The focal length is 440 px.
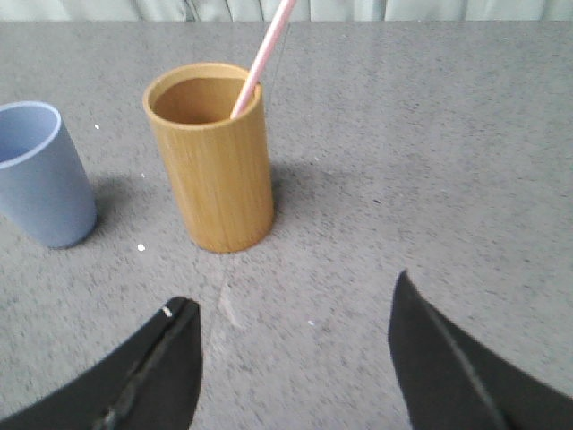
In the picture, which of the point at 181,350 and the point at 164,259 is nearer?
the point at 181,350

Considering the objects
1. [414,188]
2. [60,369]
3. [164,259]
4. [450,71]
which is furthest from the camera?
[450,71]

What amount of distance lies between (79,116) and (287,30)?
12.28 inches

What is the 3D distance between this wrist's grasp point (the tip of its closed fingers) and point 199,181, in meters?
0.21

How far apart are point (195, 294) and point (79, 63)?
0.43 meters

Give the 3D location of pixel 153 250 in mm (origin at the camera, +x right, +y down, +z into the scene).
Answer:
(-112, 39, 380)

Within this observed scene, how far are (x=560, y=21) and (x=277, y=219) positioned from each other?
51.8 centimetres

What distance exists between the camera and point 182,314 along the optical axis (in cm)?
10.0

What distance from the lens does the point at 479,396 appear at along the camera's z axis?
6.8 cm

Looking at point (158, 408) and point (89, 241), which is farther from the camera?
point (89, 241)

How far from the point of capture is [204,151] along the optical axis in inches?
11.41

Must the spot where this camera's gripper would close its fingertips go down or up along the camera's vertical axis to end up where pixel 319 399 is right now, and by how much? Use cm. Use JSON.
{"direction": "down", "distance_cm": 9.4}

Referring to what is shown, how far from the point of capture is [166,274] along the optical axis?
1.187 ft

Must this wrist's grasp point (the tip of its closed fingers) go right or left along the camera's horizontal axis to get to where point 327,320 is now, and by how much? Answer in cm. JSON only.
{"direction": "right", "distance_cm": 2.9}

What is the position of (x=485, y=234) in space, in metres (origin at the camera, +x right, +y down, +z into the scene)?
(0.168, 0.025, 0.370)

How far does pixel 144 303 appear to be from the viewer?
34.5cm

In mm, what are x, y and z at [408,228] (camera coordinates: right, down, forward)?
(107, 21, 379)

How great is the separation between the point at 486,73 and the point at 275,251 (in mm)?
359

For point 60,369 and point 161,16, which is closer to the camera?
point 60,369

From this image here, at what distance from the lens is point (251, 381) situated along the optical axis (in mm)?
298

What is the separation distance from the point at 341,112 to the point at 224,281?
0.25 meters

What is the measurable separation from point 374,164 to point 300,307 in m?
0.17

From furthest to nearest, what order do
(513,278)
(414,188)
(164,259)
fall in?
(414,188) → (164,259) → (513,278)

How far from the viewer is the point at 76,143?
491 millimetres

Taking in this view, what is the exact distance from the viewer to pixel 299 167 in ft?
1.45

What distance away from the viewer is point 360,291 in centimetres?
34.0

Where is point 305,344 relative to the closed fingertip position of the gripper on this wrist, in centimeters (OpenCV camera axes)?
(1.3, 6.7, 19.6)
